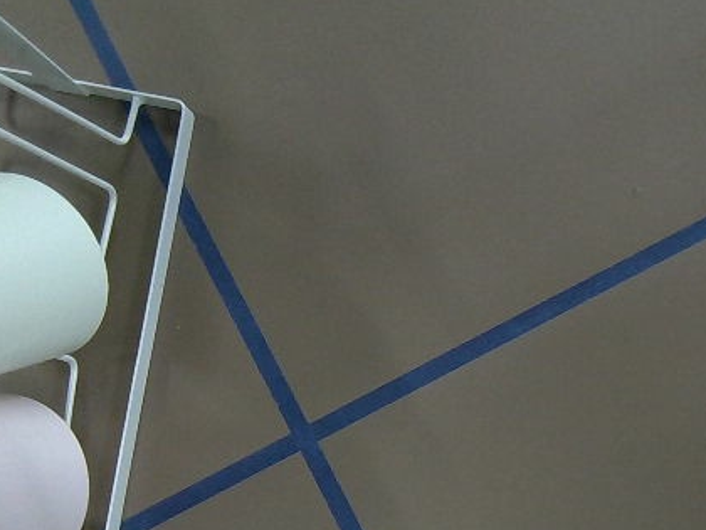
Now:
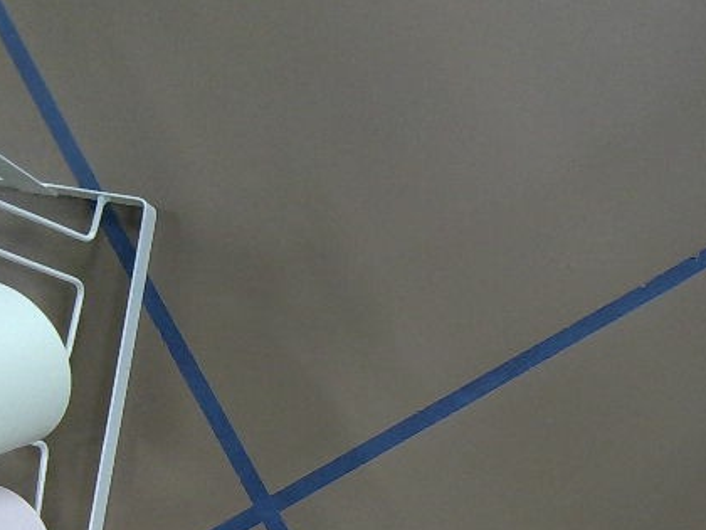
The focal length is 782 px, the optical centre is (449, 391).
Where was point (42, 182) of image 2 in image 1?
[73, 78]
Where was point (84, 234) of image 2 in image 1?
[118, 137]
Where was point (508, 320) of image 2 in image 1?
[566, 247]
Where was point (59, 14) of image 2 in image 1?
out of view
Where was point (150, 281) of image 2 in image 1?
[186, 193]
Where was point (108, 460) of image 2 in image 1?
[139, 380]
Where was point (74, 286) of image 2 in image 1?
[107, 193]
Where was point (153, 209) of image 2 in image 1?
[191, 113]
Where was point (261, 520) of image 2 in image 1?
[299, 449]
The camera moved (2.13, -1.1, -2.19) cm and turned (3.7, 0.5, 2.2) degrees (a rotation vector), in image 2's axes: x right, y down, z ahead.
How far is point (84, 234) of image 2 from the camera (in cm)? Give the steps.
Same point in image 1: (118, 137)
Lens distortion: small
Without the rotation = (118, 137) rotated by (-3.7, -0.5, -2.2) degrees = (108, 204)
Disparity in y = 204 - 234 = -30 px
Pixels from centre = 204 - 391 = -187 px
Depth = (focal length × move down - pixels from centre × move ahead) / disparity = (782 × (-1.1) - (-187) × (-2.19)) / (-30) = (-860.2 - 409.53) / (-30) = -1269.73 / (-30) = 42.3 cm
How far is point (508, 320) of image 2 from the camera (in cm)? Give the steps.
Same point in image 1: (566, 247)
Lens distortion: small
Without the rotation = (566, 247) rotated by (-3.7, -0.5, -2.2) degrees = (553, 295)
Disparity in x = 553 - 508 = 45 px
Pixels from centre = 553 - 449 = 104 px
Depth = (focal length × move right - pixels from centre × move ahead) / disparity = (782 × 2.13 - 104 × (-2.19)) / 45 = (1665.66 - (-227.76)) / 45 = 1893.42 / 45 = 42.1 cm
